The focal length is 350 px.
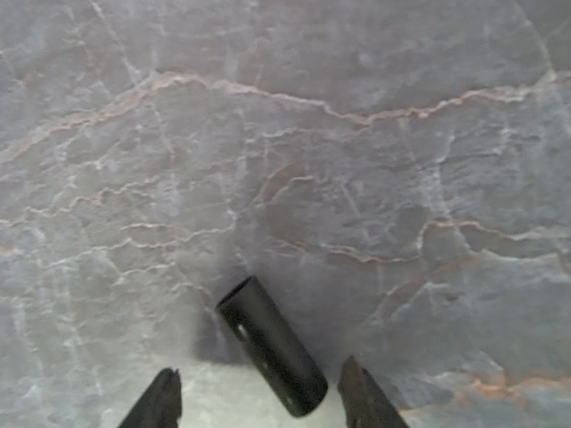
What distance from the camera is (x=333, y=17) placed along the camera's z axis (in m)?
0.09

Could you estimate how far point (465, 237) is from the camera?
9.8 cm

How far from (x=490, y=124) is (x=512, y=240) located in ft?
0.10

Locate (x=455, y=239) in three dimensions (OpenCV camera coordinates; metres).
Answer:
(0.045, 0.006, 0.098)

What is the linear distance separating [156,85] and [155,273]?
0.05 meters

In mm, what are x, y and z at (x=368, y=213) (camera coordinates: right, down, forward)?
(23, -1, 99)

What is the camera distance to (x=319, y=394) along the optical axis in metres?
0.10

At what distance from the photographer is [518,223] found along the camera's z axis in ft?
0.32

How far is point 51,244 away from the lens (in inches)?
4.28

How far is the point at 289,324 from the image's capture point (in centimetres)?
10.4

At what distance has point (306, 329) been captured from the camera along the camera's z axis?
0.10 metres

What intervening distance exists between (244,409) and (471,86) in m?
0.11

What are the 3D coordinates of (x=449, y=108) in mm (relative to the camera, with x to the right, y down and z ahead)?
(43, -27, 94)

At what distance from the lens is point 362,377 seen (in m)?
0.09

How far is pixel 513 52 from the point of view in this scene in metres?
0.09

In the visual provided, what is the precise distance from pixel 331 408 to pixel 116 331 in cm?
6.9

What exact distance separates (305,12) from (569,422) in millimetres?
125

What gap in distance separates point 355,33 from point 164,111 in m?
0.06
